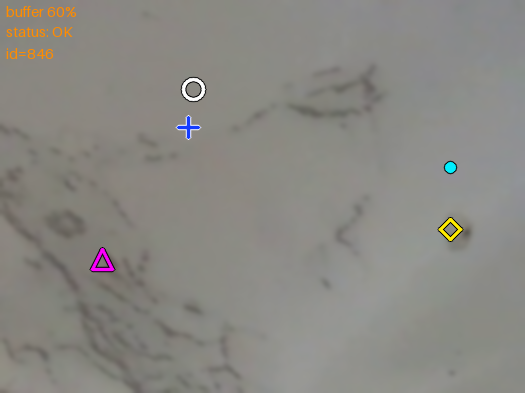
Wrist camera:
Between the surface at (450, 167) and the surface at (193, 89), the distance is 1.5 inches.
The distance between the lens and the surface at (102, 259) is 4.3 inches.
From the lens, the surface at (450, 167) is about 4.5 inches away.
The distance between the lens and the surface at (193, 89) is 4.5 inches.
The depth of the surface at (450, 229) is 4.4 inches.
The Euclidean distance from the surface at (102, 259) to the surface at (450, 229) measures 2.0 inches.
